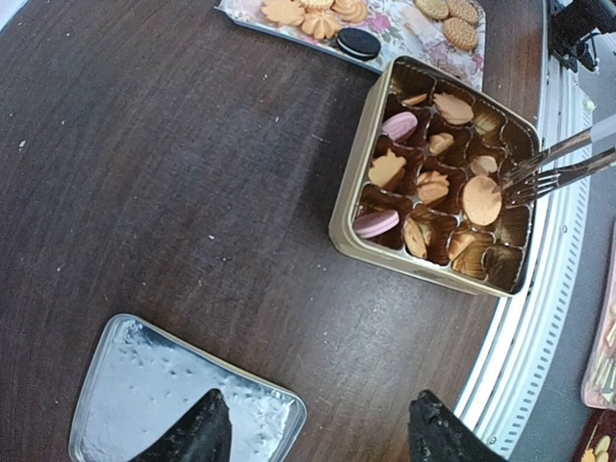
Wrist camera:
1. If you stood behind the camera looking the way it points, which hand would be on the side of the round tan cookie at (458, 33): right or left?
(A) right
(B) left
(A)
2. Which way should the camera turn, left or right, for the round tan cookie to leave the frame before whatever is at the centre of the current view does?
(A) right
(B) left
(B)
